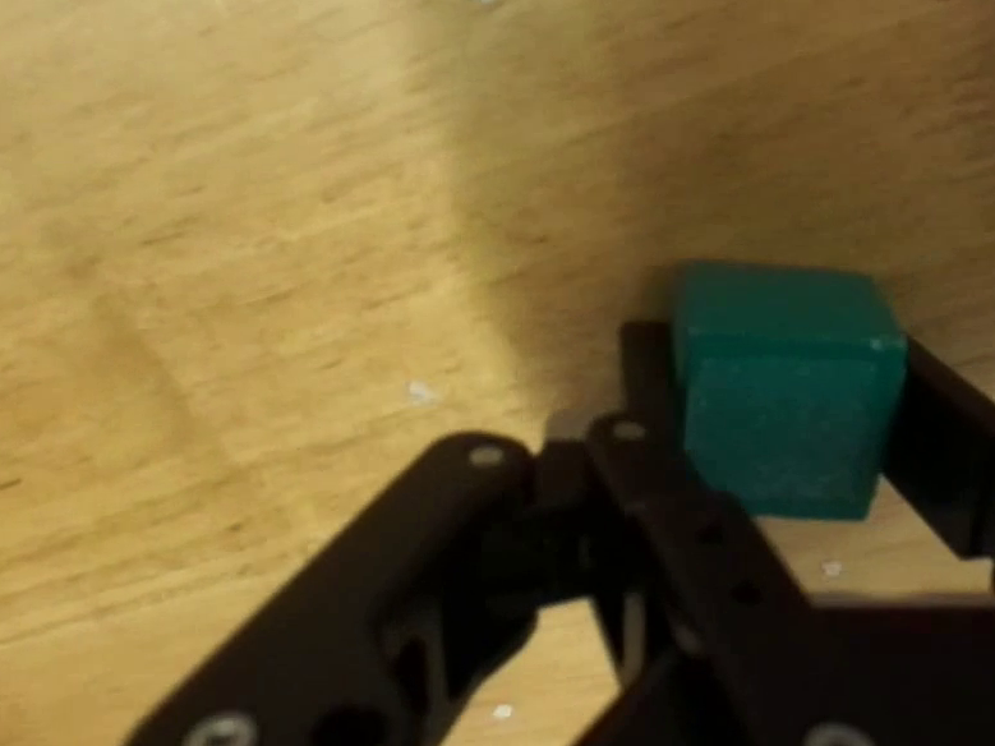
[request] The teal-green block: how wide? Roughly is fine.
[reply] Approximately 33 millimeters
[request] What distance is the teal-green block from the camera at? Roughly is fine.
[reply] Approximately 140 millimeters
